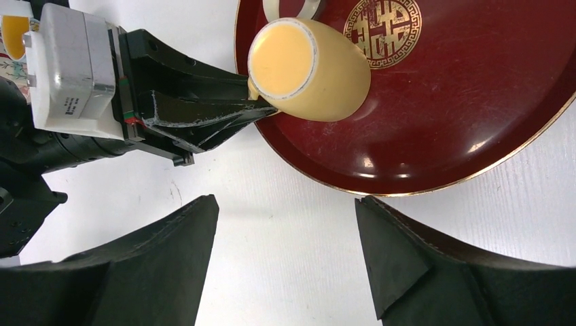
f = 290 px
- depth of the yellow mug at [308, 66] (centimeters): 19.8
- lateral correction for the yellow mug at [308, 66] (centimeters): 1.5 right
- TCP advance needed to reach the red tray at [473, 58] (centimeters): 13.8
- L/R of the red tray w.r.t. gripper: right
